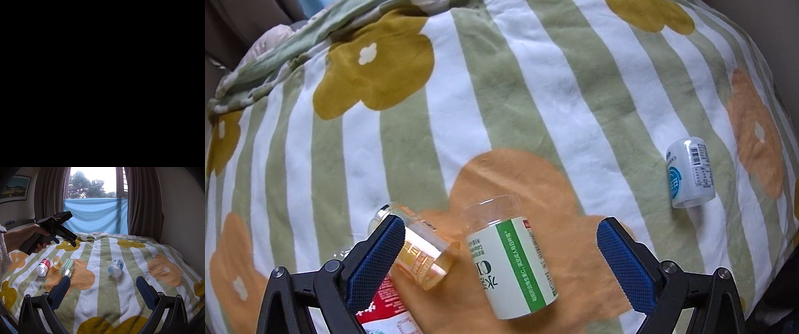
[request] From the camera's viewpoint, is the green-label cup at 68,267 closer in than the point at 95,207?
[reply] yes
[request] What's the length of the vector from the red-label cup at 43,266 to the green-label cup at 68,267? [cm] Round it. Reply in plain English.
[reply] ~14cm
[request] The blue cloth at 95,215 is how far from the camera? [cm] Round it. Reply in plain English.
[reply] Approximately 110cm.
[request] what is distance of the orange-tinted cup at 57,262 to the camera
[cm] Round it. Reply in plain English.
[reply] About 37cm.
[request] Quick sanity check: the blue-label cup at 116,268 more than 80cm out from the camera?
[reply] no
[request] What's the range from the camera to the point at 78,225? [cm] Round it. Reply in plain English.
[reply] About 116cm.
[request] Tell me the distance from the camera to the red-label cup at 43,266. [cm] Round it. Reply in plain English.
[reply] It's about 31cm away.
